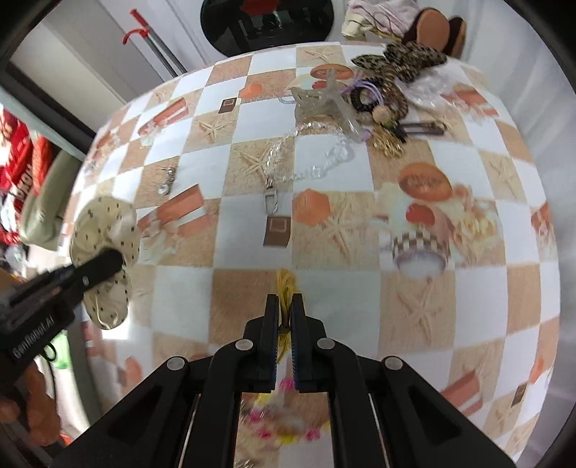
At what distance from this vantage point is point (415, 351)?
0.13 m

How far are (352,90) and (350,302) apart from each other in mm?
199

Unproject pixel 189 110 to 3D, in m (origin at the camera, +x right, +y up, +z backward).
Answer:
(-0.125, 0.182, -0.238)

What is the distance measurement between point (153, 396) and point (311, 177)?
0.18 m

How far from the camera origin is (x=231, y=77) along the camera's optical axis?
235mm

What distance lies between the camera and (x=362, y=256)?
6.04 inches

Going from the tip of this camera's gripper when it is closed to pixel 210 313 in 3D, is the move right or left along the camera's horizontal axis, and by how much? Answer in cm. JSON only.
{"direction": "left", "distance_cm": 6.0}

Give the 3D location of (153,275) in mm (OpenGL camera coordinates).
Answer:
(-126, -29, -190)

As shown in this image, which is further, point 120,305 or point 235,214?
point 235,214

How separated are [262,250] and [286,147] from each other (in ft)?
0.32

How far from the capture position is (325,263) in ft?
0.52

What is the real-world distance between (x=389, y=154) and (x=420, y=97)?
9.0 centimetres

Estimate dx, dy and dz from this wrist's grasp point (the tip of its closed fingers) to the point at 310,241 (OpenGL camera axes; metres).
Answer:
(0.019, 0.040, -0.035)

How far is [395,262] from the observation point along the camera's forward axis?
0.15 meters

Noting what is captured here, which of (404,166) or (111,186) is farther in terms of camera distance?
(111,186)

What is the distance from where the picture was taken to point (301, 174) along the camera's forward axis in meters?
0.18

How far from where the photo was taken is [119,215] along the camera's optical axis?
12.4 centimetres

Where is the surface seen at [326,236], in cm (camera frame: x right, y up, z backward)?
(3.3, 0.7, -16.2)

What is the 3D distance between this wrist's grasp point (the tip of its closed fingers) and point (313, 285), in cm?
3.5

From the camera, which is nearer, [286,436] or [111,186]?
[286,436]

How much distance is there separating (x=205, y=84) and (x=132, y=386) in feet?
1.32

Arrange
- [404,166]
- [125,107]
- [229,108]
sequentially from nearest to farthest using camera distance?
[404,166]
[229,108]
[125,107]

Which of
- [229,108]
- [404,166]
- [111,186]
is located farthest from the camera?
[111,186]

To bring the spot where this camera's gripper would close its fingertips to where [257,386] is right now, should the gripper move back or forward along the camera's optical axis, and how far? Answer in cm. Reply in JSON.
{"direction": "back", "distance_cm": 6.9}

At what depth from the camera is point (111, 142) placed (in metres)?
0.28

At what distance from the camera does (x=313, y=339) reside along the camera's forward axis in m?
0.08

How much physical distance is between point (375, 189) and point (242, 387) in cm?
16.2
